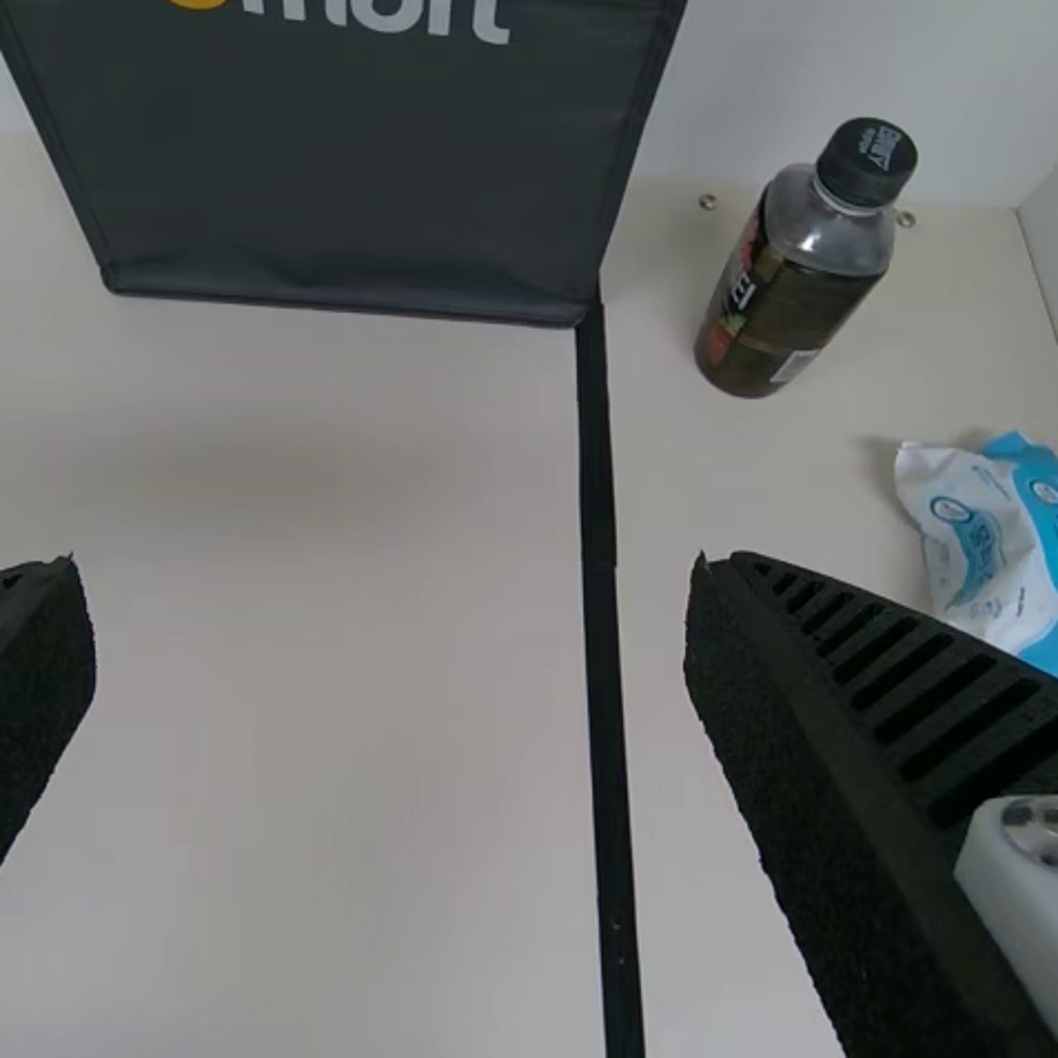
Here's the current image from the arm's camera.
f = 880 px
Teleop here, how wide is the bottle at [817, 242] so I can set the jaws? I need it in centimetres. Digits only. 6.9
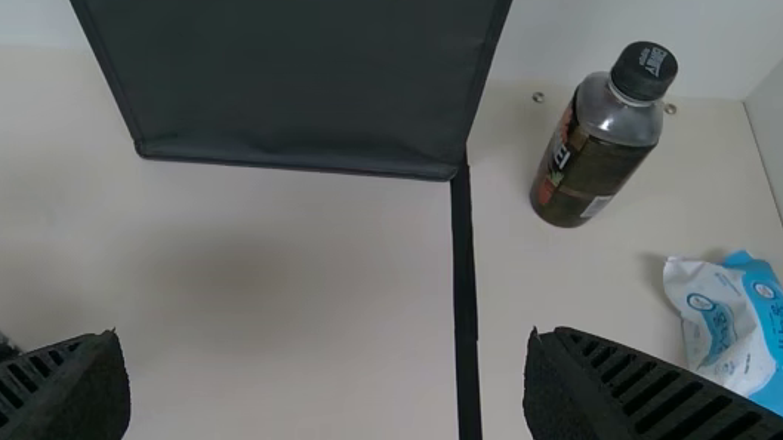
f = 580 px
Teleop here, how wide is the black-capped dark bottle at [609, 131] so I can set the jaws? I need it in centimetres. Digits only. 6.8
